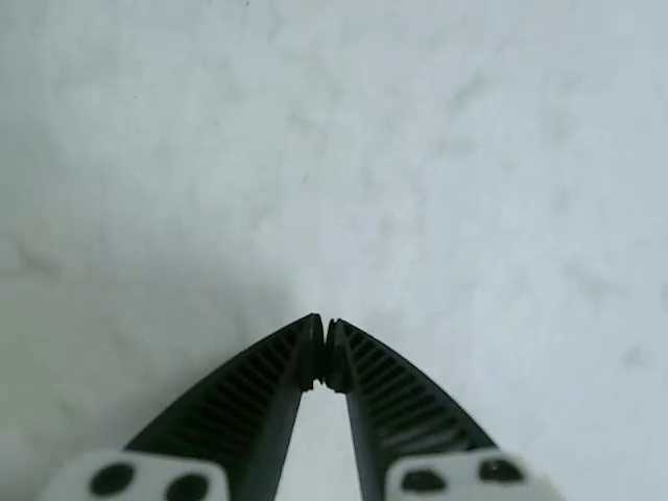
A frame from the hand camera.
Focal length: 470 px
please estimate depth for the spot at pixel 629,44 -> about 21.9 cm
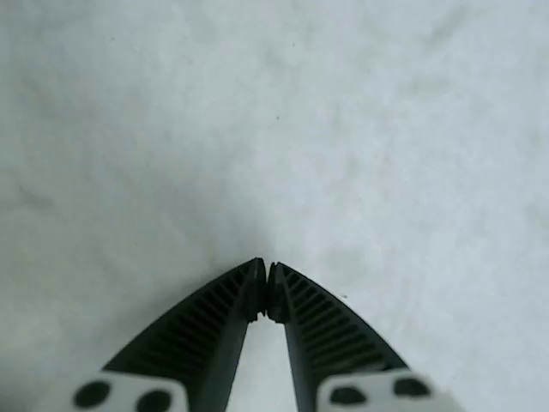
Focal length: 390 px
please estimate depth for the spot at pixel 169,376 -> about 8.2 cm
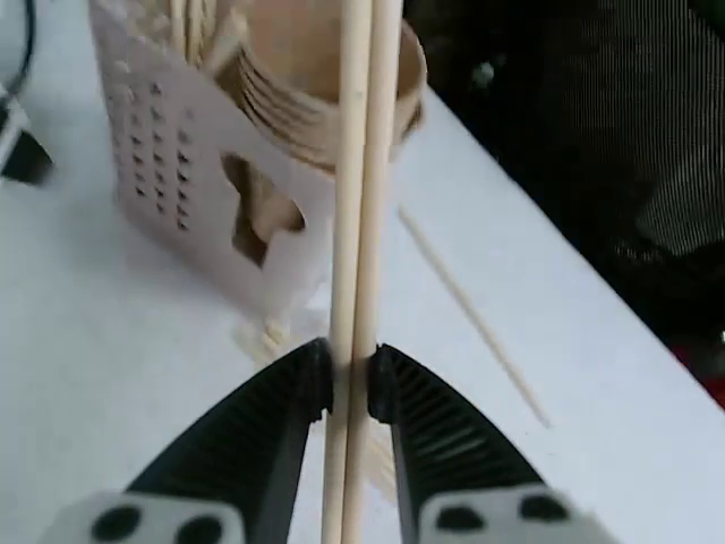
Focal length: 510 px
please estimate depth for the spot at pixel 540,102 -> about 56.9 cm
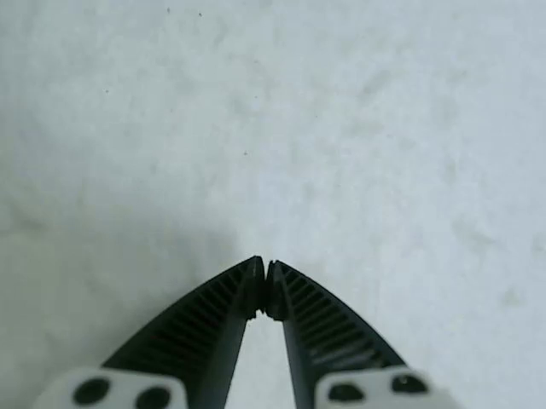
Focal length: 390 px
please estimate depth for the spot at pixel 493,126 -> about 21.4 cm
